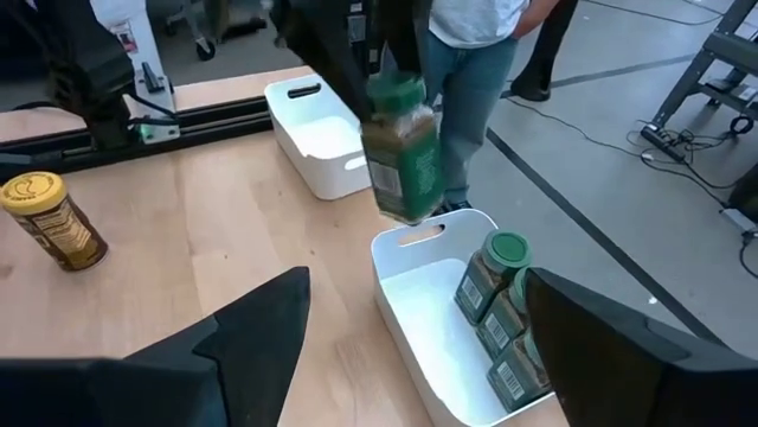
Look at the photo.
<question>When adding a border on one side to centre the yellow-lidded jar seen at 36,199, which side gets the border, right or left?</question>
<answer>Left.</answer>
<question>Of the two upright gridlines in a rule-of-thirds overlay, which one, left or right, is more distant from the green-lidded spice jar seen at 501,259?</question>
<answer>Left.</answer>
<question>Would pushing the green-lidded spice jar seen at 501,259 to the right, as seen from the camera, move it toward the yellow-lidded jar seen at 36,199?</question>
<answer>No.</answer>
